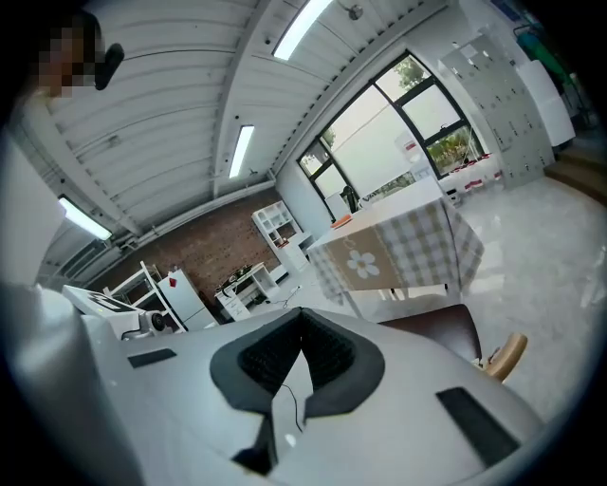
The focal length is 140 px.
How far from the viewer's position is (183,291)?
6.700 feet

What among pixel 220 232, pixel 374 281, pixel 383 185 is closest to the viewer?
pixel 374 281

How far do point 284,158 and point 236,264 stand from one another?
3.061 metres

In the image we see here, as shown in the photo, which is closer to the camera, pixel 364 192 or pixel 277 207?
pixel 364 192

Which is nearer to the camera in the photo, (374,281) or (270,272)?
(374,281)

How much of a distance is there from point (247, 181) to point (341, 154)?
8.879ft

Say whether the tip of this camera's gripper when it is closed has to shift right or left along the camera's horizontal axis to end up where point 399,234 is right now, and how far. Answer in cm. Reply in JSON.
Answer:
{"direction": "right", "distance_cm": 39.4}

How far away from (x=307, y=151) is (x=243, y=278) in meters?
3.526

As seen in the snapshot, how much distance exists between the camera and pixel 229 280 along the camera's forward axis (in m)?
2.602

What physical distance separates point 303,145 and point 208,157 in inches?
87.62

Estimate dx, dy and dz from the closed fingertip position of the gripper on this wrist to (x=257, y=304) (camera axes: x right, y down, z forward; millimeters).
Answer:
(-1069, 1406, 2907)

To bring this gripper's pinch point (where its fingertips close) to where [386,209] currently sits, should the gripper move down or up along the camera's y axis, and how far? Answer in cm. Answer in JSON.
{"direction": "up", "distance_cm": 21.2}

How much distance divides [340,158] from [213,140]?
8.681ft

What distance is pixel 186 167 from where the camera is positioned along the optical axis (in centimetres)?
194.0

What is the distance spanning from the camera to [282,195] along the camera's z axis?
4.408 metres

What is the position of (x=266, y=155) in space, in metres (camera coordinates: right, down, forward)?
(-0.947, -2.155, 3.220)

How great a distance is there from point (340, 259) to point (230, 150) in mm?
2897

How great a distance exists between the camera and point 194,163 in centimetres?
200.8

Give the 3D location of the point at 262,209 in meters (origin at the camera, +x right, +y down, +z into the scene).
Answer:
(-1.174, -0.869, 3.812)

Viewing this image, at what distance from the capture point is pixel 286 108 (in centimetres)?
208.0

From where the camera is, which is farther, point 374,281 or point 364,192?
point 364,192

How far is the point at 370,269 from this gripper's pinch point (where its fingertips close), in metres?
0.687

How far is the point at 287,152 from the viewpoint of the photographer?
132.24 inches

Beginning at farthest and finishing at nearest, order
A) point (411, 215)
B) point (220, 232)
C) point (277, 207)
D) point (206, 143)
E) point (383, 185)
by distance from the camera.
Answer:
1. point (277, 207)
2. point (220, 232)
3. point (383, 185)
4. point (206, 143)
5. point (411, 215)

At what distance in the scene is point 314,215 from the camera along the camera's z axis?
3.928 metres

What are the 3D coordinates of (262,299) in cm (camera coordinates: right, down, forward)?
(-97.6, 136.1, 307.6)

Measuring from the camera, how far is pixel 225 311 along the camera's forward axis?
265.2cm
